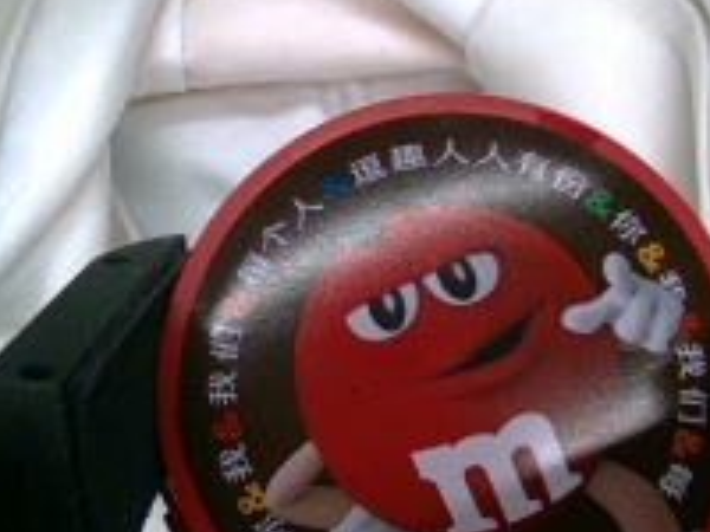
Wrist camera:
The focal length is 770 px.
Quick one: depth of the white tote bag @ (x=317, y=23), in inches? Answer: 9.7 inches.
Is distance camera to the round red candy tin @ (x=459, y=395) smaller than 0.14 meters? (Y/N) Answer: Y.
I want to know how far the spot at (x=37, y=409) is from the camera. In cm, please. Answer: 6.4 centimeters.
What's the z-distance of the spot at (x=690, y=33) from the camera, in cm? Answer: 21.7 centimeters.
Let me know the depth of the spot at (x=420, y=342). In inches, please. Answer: 2.9 inches.
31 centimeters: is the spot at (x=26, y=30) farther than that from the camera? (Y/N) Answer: N.
